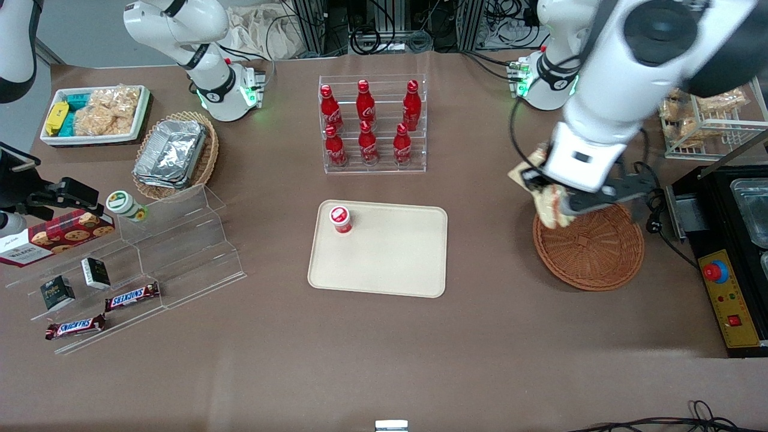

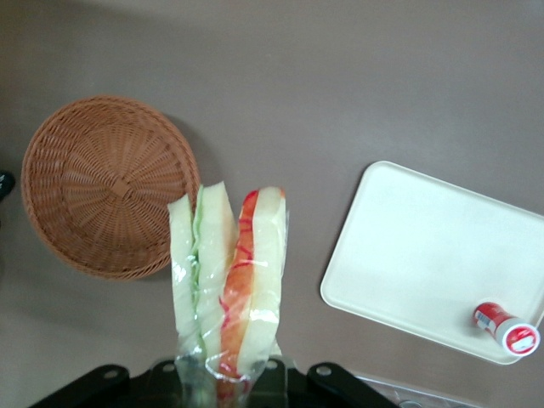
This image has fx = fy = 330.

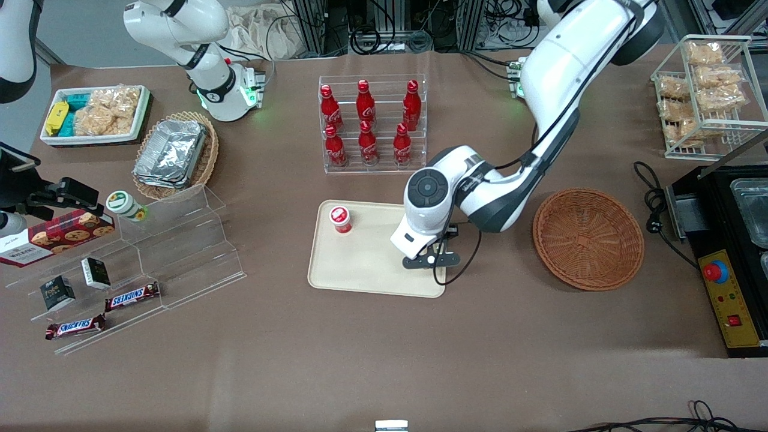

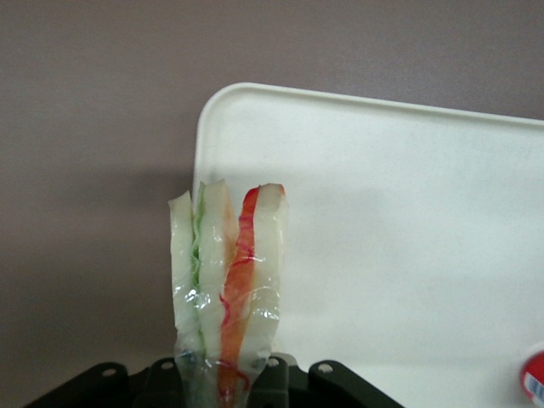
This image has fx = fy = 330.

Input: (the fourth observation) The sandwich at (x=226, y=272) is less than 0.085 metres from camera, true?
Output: no
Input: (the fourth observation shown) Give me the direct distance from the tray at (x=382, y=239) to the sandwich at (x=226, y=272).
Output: ~0.138 metres
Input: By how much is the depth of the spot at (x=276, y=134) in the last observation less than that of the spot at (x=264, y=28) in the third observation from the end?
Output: 0.290 metres
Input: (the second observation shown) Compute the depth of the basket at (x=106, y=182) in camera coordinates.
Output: ~0.556 metres
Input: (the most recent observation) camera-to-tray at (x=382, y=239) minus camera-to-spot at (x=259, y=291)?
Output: ~0.094 metres
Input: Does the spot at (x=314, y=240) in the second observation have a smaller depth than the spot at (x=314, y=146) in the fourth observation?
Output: no
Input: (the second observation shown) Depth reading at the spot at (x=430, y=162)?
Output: ~0.542 metres
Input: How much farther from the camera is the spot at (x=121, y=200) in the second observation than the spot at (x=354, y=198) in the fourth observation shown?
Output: 0.315 metres
